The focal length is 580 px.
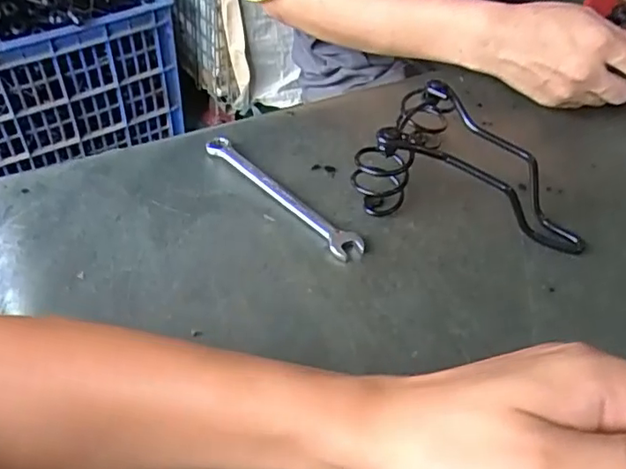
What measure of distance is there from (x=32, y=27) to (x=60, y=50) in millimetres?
72

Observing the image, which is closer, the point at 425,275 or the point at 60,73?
the point at 425,275

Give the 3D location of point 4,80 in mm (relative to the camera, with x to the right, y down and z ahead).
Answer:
(-643, -321, 1209)

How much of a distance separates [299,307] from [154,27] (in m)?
1.096

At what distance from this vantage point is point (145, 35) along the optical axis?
1.341 m

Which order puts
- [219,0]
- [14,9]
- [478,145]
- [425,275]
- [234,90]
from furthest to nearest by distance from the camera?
[234,90] > [219,0] > [14,9] > [478,145] > [425,275]

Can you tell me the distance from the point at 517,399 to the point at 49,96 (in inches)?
52.07

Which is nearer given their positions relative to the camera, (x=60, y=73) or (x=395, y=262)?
(x=395, y=262)

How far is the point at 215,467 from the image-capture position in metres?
0.259

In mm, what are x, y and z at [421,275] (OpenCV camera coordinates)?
(79, 30, 423)

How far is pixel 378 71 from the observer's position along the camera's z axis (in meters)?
0.734

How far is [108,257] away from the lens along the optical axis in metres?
0.417

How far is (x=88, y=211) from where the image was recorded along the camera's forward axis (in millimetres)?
441

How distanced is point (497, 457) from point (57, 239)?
34.0 cm

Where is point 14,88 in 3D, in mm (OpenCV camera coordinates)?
(-635, -311, 1232)

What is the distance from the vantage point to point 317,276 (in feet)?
1.372

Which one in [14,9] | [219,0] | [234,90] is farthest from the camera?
[234,90]

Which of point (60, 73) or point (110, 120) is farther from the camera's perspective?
point (110, 120)

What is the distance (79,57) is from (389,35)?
923 mm

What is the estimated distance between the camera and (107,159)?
1.594 ft

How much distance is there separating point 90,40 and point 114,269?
3.227 feet

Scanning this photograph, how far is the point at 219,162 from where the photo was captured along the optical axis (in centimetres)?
49.1

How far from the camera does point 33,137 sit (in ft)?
4.374
